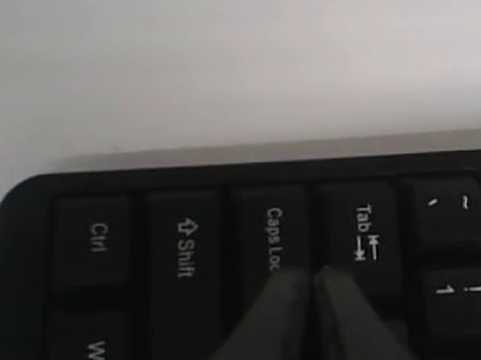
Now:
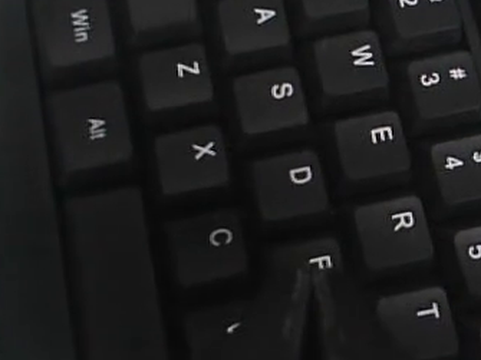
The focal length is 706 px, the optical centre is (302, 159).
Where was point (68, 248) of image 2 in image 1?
out of view
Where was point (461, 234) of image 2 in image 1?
out of view
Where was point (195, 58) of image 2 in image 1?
out of view
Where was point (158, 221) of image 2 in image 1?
out of view
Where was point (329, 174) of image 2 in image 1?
out of view
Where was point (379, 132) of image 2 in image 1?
out of view
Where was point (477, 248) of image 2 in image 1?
out of view
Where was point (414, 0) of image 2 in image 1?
out of view
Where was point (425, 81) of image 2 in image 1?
out of view
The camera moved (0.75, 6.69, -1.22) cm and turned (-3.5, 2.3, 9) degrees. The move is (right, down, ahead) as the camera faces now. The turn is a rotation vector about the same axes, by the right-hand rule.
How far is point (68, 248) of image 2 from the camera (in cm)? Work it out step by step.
Match in image 1: out of view, so can't triangulate
Depth by eye ≈ 14.6 cm
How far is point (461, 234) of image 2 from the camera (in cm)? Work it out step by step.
Match in image 1: out of view, so can't triangulate
Depth by eye ≈ 14.4 cm
